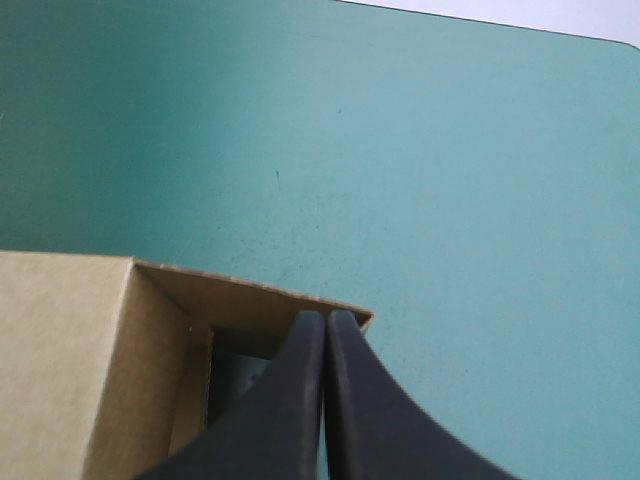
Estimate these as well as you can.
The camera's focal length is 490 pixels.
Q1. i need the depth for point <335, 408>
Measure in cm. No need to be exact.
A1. 9

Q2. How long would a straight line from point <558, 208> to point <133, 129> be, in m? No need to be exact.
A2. 0.38

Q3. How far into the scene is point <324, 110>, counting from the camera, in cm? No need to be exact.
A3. 46

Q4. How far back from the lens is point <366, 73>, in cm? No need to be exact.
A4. 48

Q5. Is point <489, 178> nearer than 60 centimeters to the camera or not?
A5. Yes.

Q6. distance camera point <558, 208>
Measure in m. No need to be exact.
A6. 0.43

